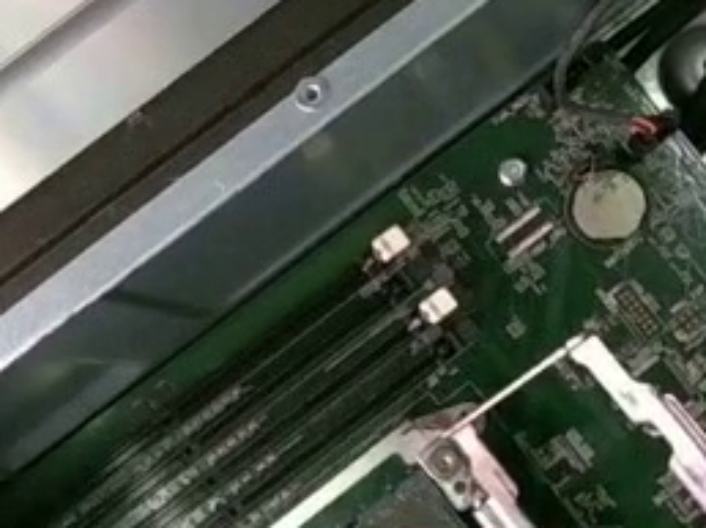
* **measured distance the cpu cover at (682, 447) to pixel (97, 47):** 20.2 cm
* **the cpu cover at (682, 447) camera depth:** 24.3 cm
* **pixel (556, 203) distance from viewpoint:** 30.0 cm
* **pixel (628, 458) to pixel (556, 203) straight line:** 7.2 cm
* **sensor-to-pixel (239, 45) distance:** 15.9 cm
* **pixel (455, 422)–pixel (239, 45) distance:** 15.9 cm
